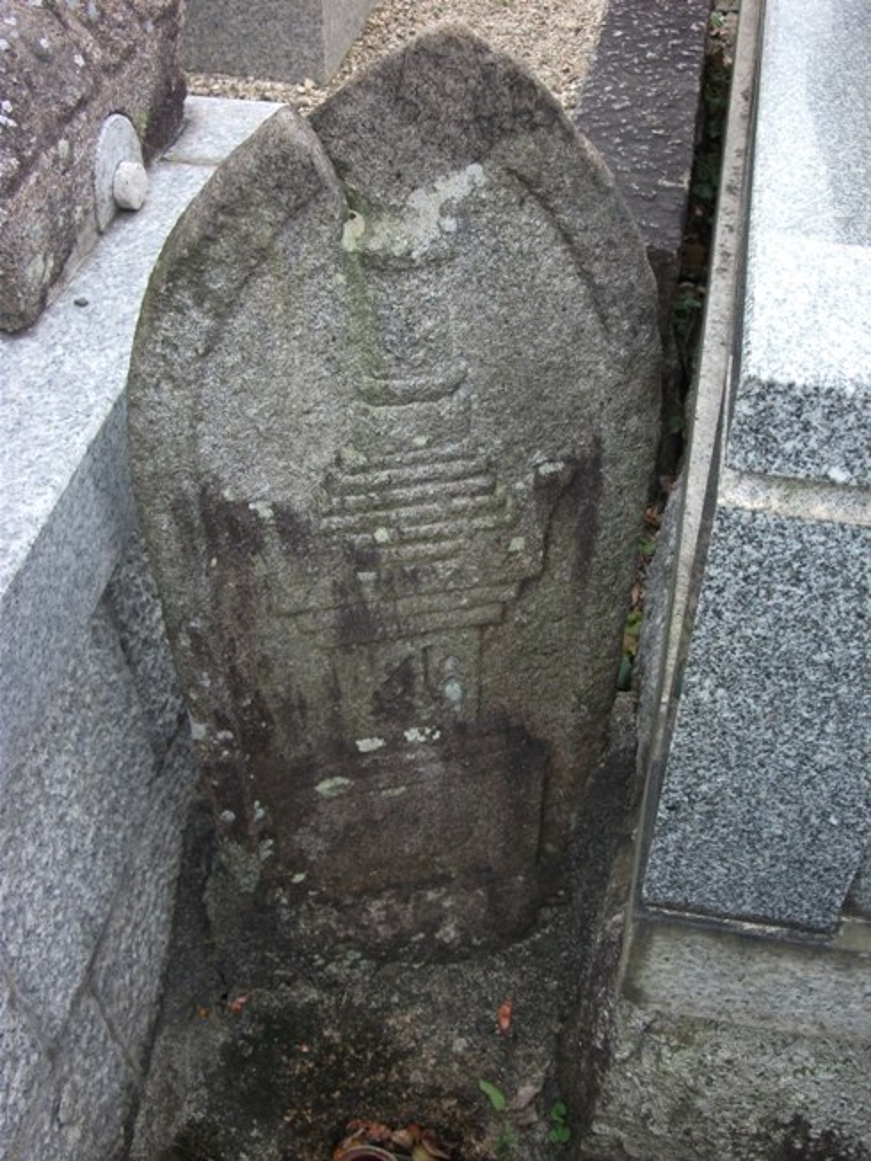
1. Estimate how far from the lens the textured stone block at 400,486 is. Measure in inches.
From the lens, the textured stone block at 400,486 is about 49.5 in away.
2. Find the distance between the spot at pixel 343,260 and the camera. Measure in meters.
The distance between the lens and the spot at pixel 343,260 is 1.156 m.
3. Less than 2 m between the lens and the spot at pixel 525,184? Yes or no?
yes
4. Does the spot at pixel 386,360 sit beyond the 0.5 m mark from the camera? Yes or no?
yes
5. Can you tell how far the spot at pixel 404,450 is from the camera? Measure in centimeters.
The camera sees the spot at pixel 404,450 at a depth of 123.9 cm.
